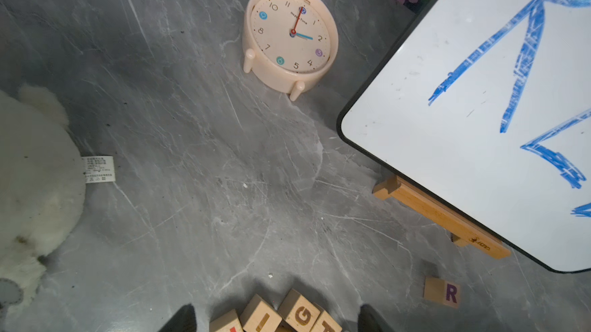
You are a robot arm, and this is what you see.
If I push the white plush dog from its right side, will it move away from the centre or toward the centre of the photo? Format: JSON Answer: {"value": "away from the centre"}
Sliding the wooden stand at (468, 233) straight sideways out of the frame, which way is the shorter trip, left or right? Format: JSON Answer: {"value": "right"}
